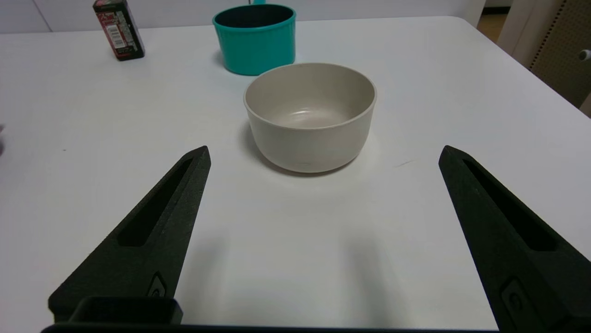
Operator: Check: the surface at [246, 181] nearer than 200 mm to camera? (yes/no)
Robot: No
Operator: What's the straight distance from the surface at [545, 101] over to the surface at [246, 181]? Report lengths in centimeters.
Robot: Roughly 34.7 cm
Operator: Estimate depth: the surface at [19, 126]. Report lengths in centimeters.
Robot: Roughly 33.8 cm
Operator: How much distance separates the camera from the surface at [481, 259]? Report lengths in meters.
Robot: Roughly 0.094 m
